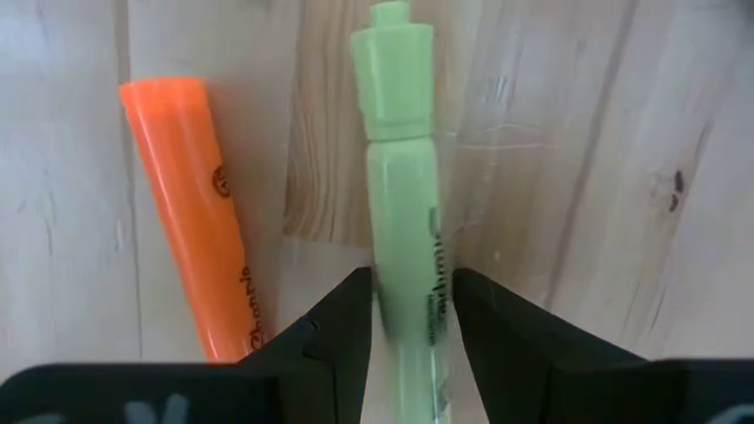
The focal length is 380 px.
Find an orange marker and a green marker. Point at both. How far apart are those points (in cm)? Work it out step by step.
Orange marker: pixel (166, 104), depth: about 7.6 cm
Green marker: pixel (391, 47), depth: about 7.6 cm
Difference in the image plane: about 4.6 cm
Depth difference = 7.6 - 7.6 = 0.0 cm
Straight-line distance = sqrt(difference in the image plane^2 + depth difference^2) = sqrt(4.6^2 + 0.0^2) = 4.6 cm
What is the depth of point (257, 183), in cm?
9.4
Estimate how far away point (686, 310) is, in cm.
9.5
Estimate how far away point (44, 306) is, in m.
0.109
